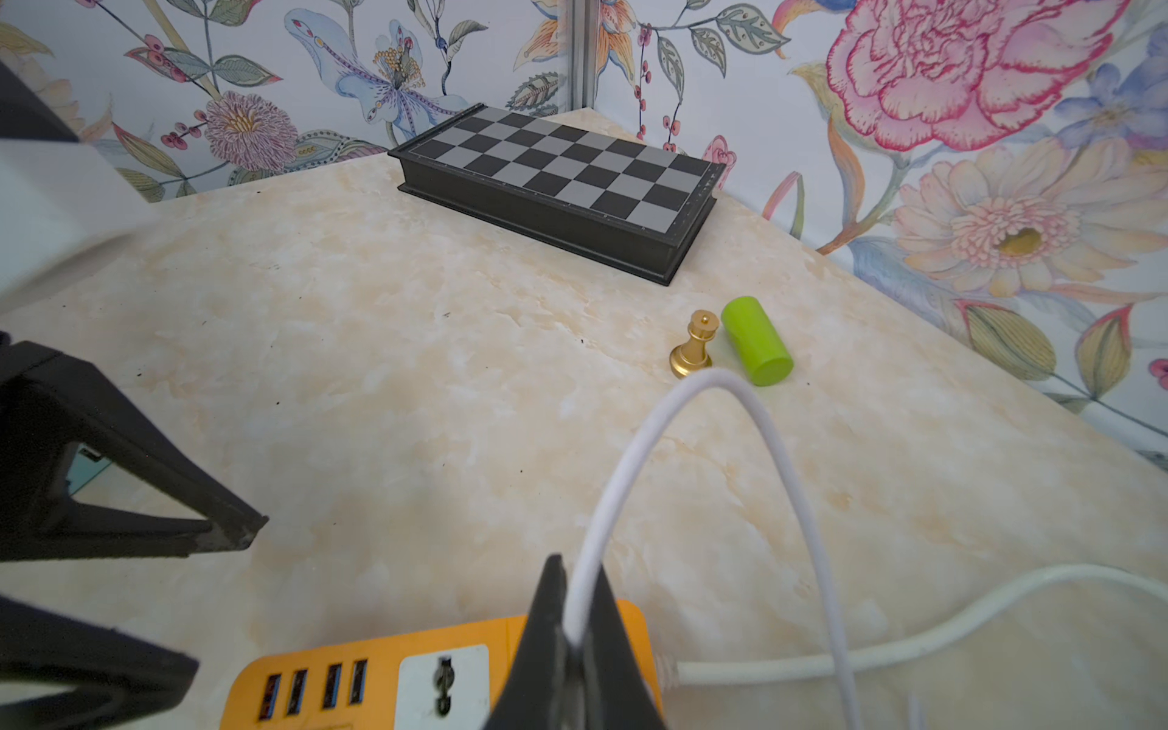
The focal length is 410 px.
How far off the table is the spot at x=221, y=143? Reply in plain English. The spot at x=221, y=143 is 2.0 cm above the table.
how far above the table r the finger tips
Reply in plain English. The fingertips are 12.0 cm off the table.
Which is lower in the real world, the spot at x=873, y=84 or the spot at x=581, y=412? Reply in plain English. Of the spot at x=873, y=84 and the spot at x=581, y=412, the spot at x=581, y=412 is lower.
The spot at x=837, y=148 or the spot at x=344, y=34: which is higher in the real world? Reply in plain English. Of the spot at x=837, y=148 and the spot at x=344, y=34, the spot at x=344, y=34 is higher.
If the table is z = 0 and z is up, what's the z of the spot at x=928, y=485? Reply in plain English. The spot at x=928, y=485 is 0.0 cm above the table.
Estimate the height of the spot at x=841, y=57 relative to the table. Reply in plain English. The spot at x=841, y=57 is 13.3 cm above the table.
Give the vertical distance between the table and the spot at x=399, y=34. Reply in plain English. The spot at x=399, y=34 is 9.9 cm above the table.
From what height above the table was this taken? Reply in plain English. The lens's height over the table is 22.4 cm.
